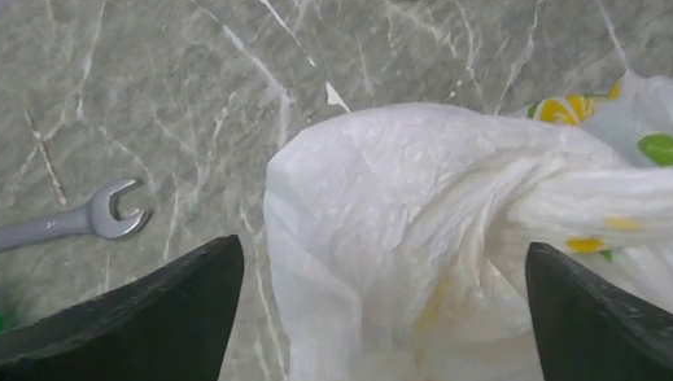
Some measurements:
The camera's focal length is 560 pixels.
Between the spot at pixel x=7, y=354 and the spot at pixel x=274, y=353, the lens is nearest to the spot at pixel x=7, y=354.
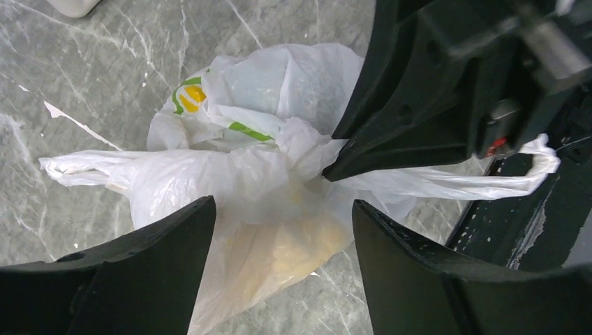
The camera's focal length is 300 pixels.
Between the spot at pixel x=518, y=244 and the spot at pixel x=292, y=82, the lens is nearest to the spot at pixel x=292, y=82.
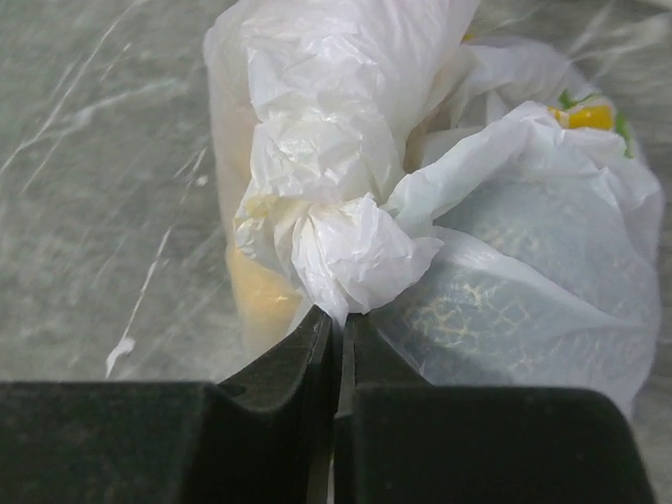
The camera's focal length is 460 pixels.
Between the spot at pixel x=477, y=104 and the spot at pixel x=588, y=371, the lens is nearest to the spot at pixel x=588, y=371.
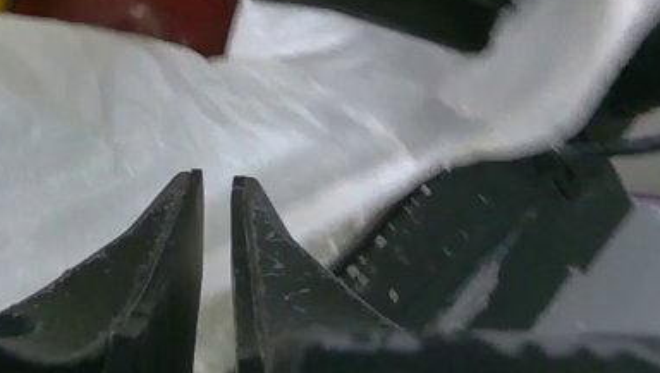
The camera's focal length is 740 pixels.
Between the spot at pixel x=647, y=246 and the spot at pixel x=126, y=325, the lens is nearest to the spot at pixel x=126, y=325.
